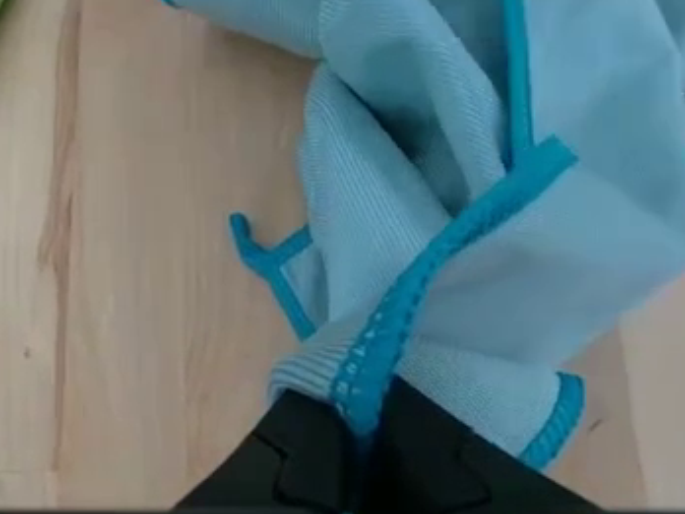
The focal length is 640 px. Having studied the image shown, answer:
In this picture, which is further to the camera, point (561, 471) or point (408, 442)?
point (561, 471)

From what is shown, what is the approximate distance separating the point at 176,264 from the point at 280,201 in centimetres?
4.4

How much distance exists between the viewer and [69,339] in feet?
0.733

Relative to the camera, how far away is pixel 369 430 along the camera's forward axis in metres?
0.081

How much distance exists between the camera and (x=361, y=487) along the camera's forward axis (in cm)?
8.5

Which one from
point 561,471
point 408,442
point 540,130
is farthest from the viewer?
point 561,471

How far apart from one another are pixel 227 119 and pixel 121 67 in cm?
5.2

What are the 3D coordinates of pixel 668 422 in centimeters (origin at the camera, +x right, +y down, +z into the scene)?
(9.6, 4.9, 20.0)

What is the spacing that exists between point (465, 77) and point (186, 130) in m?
0.115

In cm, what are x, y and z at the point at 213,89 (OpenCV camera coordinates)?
(-5.0, -6.4, 24.3)

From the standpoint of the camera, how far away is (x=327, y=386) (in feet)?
0.290

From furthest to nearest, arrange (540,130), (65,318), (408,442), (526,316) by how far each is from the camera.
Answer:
(65,318), (540,130), (526,316), (408,442)

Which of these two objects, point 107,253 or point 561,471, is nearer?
point 561,471

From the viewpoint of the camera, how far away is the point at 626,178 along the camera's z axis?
7.03 inches

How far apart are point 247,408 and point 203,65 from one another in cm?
13.1

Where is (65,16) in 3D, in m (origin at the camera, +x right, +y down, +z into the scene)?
(-0.116, -0.101, 0.257)

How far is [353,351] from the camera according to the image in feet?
0.320

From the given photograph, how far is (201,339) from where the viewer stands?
8.62 inches

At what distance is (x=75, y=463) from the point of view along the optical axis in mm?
212

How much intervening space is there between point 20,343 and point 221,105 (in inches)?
4.60

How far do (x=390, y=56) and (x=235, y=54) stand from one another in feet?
0.305

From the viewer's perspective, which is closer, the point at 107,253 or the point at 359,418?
the point at 359,418

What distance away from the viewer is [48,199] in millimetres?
238
